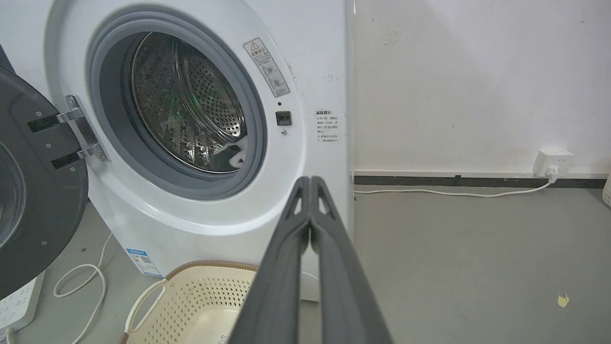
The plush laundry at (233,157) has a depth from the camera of 22.8 inches.
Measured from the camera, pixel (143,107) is 20.0 inches away.
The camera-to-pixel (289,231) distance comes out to 3.1 inches.
